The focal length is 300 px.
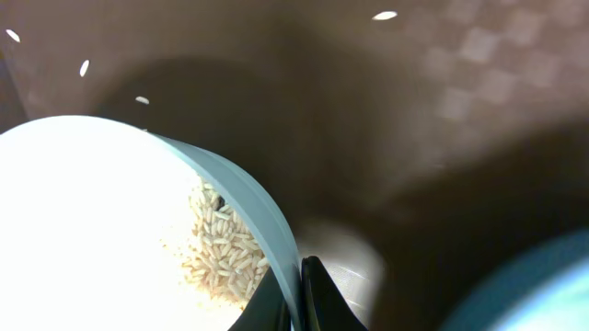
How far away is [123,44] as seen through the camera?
132mm

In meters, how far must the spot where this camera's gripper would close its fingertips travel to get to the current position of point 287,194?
0.04

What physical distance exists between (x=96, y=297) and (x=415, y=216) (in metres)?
0.14

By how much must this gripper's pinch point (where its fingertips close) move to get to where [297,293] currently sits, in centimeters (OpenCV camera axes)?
(0.1, -0.1, -1.8)

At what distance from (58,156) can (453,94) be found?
157 millimetres

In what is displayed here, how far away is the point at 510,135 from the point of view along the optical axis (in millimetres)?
118

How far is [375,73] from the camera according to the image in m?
0.12

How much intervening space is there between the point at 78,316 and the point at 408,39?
177mm

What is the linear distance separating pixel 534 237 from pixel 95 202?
18.2 centimetres

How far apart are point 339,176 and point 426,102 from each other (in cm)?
4.6

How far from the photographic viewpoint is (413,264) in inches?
4.91

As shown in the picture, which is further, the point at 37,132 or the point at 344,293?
the point at 344,293

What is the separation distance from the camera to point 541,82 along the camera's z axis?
11.6 centimetres

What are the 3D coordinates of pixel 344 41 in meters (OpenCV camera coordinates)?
(0.020, -0.051, 0.123)

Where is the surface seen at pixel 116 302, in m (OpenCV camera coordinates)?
(-0.079, 0.060, 0.130)

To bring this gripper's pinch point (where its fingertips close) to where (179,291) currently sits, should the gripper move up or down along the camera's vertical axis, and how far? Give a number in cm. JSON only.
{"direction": "down", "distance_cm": 2.2}

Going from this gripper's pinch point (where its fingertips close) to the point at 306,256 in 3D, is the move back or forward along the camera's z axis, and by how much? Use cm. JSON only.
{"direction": "forward", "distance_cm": 3.3}

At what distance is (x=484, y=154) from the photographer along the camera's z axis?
0.393 ft

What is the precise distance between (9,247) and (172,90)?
88 millimetres

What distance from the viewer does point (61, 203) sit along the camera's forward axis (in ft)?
0.40

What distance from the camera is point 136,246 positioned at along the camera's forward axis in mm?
132

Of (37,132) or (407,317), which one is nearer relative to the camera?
(37,132)

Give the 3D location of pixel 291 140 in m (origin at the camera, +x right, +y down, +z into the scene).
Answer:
(-0.002, -0.011, 0.127)

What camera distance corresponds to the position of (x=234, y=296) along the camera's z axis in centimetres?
12.7
